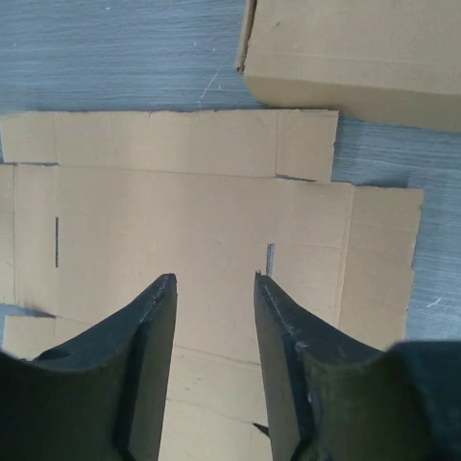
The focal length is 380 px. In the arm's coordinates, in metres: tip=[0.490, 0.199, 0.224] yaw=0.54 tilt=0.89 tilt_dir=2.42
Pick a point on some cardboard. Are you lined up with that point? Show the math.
Cardboard: pixel (79, 234)
Going straight down, the gripper lands at: (295, 245)
Gap right in the picture ≈ -0.244 m
Gap up in the picture ≈ 0.006 m
Picture right, in the arm's axes = (cos(yaw), sin(yaw)) = (cos(0.54), sin(0.54)) = (0.858, 0.514)
Picture up, in the arm's axes = (-sin(yaw), cos(yaw)) = (-0.514, 0.858)
Move = gap right × picture right + gap up × picture up = -0.244 × (0.858, 0.514) + 0.006 × (-0.514, 0.858) = (-0.212, -0.120) m
Goal = tip + move = (0.490, 0.199) + (-0.212, -0.120) = (0.278, 0.079) m
Distance to move = √((-0.212)² + (-0.120)²) = 0.244 m
Lined up (within 0.02 m)? 0.244 ≥ 0.02, so no
